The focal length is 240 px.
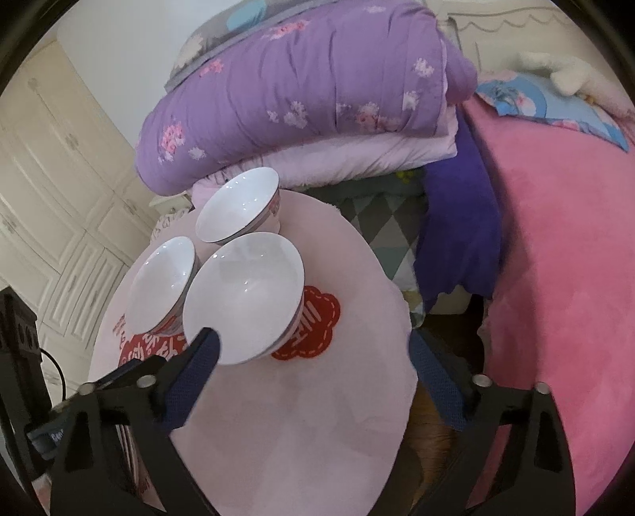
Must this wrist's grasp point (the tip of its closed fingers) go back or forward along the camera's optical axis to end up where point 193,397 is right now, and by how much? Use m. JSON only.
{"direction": "back", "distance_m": 0.050}

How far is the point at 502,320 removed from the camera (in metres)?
0.356

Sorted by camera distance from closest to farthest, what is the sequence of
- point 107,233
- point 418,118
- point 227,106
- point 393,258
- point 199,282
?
point 199,282 < point 418,118 < point 227,106 < point 393,258 < point 107,233

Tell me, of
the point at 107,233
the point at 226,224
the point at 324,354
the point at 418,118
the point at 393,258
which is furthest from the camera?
the point at 107,233

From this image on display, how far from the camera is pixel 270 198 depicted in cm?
23.0

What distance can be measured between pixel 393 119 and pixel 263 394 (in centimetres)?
44.5

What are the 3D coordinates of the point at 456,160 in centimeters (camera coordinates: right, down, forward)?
(30.3, -20.9, 41.7)

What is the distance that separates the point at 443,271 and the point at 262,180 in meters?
0.390

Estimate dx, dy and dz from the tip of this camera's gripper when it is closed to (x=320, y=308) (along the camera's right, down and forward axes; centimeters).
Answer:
(0.6, 0.5, 8.1)

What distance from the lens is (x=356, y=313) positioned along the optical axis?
0.632 feet

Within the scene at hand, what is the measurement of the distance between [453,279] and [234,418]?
47.8cm

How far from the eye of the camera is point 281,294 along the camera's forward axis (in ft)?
0.640

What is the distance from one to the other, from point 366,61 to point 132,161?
6.533 feet

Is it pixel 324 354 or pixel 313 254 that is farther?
pixel 313 254

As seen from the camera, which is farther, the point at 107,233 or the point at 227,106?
the point at 107,233

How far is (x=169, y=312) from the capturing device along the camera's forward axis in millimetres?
189

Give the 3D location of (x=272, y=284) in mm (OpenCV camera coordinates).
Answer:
(-34, 21, 205)

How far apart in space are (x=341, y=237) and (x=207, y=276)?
0.447 feet

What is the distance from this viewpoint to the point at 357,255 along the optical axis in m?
0.225

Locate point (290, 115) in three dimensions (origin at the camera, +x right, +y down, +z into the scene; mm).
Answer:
(-40, -272, 404)

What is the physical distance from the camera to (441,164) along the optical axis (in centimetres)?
42.9

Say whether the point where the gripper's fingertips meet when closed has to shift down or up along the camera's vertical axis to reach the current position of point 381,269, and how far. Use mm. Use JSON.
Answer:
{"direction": "up", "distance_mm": 28}

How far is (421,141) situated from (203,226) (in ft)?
1.421

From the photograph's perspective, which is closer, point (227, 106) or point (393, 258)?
point (227, 106)

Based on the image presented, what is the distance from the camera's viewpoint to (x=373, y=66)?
0.291 metres

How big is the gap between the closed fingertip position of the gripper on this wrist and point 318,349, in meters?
0.068

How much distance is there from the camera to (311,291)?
0.223 m
